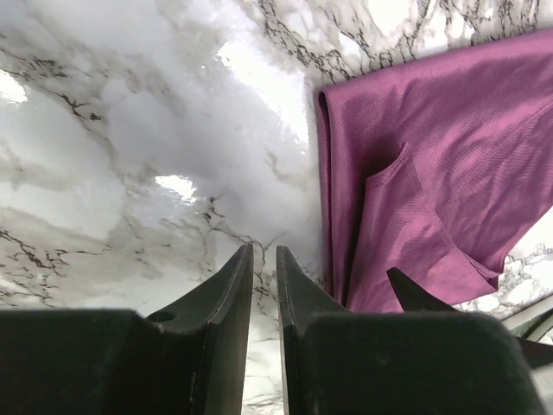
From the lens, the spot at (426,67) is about 18.4 centimeters away.
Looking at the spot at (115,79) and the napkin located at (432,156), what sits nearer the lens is the spot at (115,79).
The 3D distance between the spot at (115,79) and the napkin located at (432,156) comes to 19.7 centimeters.
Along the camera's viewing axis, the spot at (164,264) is 18.7 centimeters out.
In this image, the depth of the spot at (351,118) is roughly 18.0 centimeters.
